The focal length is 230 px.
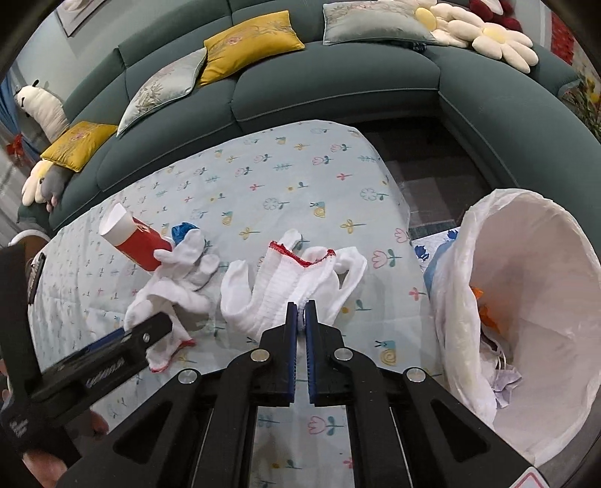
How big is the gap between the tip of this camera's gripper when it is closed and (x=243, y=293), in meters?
0.05

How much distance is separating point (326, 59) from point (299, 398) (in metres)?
0.82

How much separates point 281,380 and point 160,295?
0.14 meters

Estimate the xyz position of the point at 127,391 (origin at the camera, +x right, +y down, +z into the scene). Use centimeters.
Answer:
(-18.7, 15.0, 16.2)

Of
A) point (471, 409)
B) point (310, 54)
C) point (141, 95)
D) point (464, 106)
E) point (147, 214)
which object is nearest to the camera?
point (471, 409)

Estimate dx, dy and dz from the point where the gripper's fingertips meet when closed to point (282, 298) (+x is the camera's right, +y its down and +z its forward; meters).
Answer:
(-0.013, -0.007, 0.018)

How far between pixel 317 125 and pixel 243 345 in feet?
0.93

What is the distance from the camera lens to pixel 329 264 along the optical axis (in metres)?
0.15

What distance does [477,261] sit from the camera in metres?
0.23

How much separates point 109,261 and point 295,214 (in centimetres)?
29.0

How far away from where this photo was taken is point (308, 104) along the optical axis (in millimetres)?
596

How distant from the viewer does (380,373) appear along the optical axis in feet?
0.22

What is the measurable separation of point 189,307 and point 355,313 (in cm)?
12.9

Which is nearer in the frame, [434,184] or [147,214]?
[147,214]

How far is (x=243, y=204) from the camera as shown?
0.790 ft

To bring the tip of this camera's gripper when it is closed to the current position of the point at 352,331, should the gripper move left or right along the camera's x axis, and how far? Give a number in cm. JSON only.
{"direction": "right", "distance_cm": 3.5}

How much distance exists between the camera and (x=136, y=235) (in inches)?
6.55

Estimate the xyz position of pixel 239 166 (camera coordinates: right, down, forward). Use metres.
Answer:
(-0.080, -0.111, 0.277)

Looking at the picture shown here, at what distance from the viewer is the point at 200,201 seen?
0.860 ft

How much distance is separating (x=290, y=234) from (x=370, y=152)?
139 mm

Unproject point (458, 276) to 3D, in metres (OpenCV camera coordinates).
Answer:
(0.100, 0.016, 0.124)

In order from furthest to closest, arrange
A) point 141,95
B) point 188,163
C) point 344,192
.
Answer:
point 141,95 > point 188,163 > point 344,192

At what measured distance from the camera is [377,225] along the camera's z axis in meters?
0.19

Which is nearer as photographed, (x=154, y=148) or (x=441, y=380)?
(x=441, y=380)

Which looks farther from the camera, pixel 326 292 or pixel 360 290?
pixel 360 290

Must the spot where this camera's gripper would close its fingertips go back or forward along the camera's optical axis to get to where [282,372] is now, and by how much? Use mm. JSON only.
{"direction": "back", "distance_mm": 55}

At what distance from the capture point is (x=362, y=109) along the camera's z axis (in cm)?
63.1
